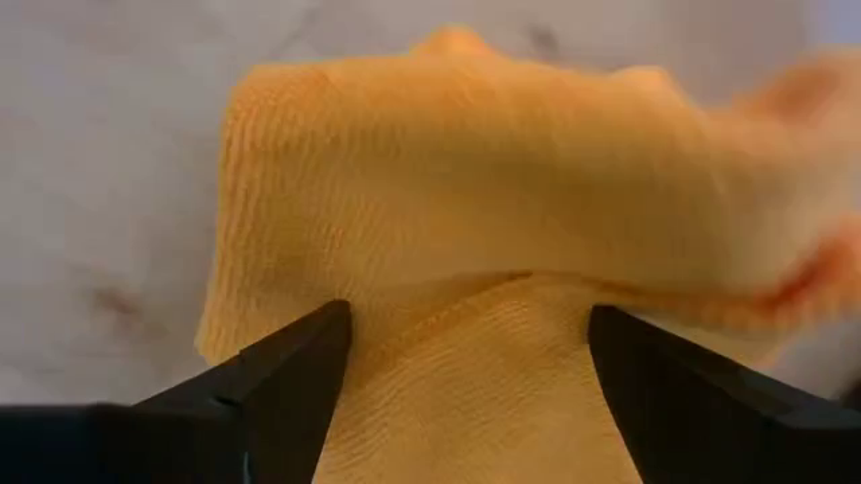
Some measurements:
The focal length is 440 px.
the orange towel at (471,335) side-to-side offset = 1 mm to the left
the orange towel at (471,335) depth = 112 mm
